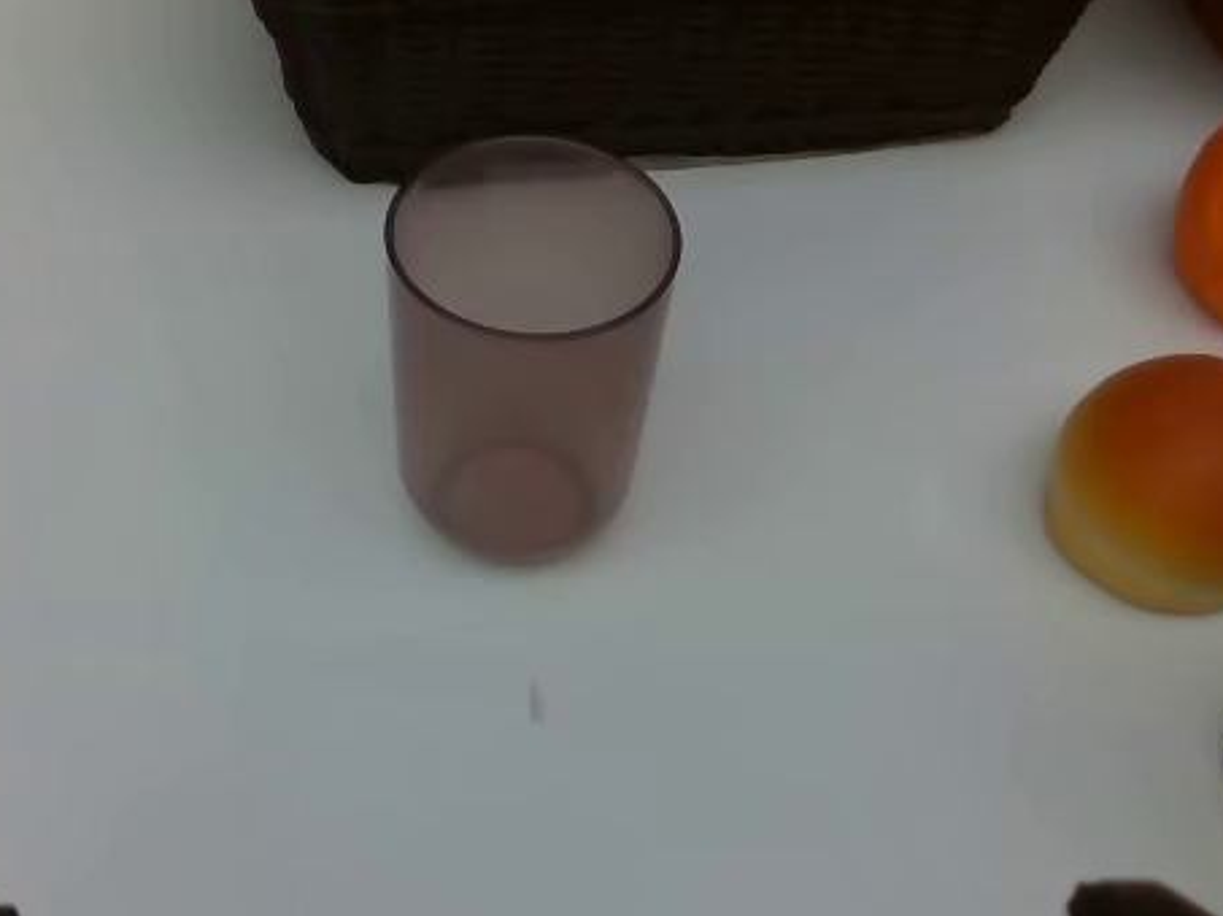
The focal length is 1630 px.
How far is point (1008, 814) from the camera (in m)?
0.397
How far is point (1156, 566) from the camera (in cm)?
41.7
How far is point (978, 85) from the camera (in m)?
0.520
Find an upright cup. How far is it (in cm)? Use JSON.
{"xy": [530, 344], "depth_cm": 35.2}
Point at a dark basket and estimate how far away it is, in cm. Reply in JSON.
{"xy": [676, 22], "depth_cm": 47.8}
